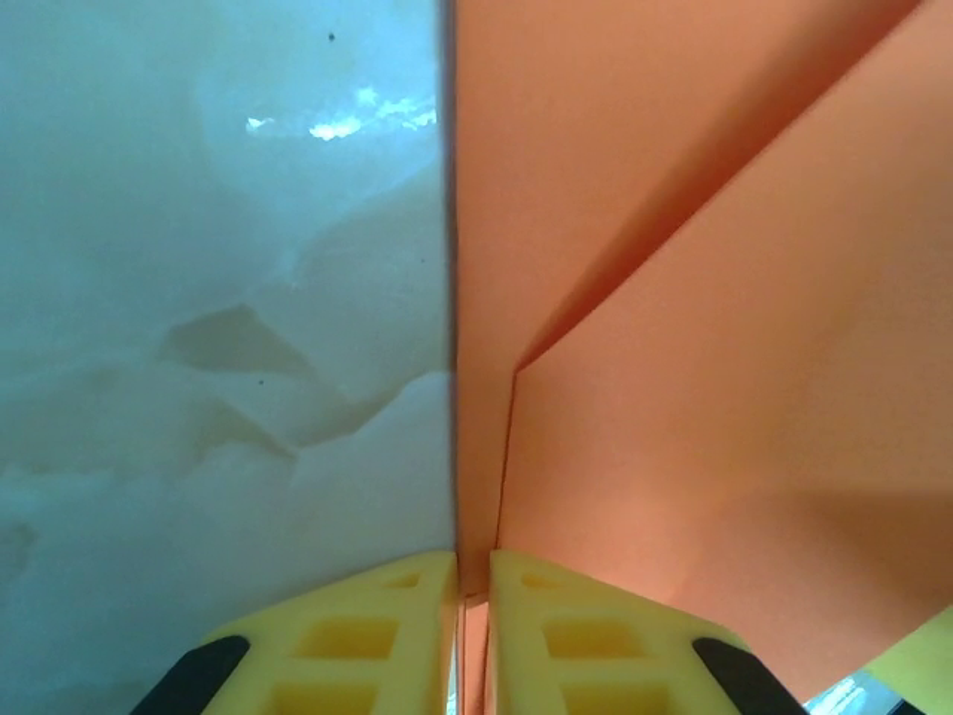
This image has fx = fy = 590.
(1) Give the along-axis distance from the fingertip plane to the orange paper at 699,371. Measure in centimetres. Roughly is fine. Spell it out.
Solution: Two centimetres.
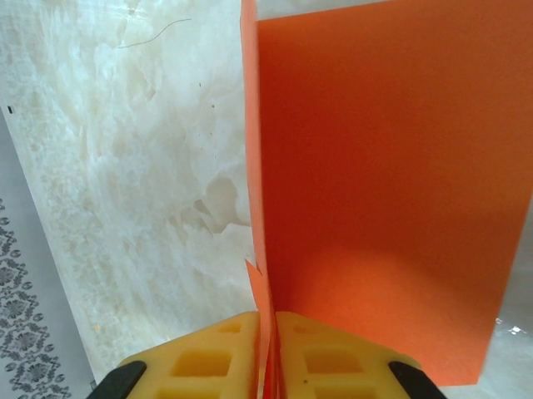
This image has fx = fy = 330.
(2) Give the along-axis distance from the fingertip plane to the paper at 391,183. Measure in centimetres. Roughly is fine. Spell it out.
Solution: Two centimetres.
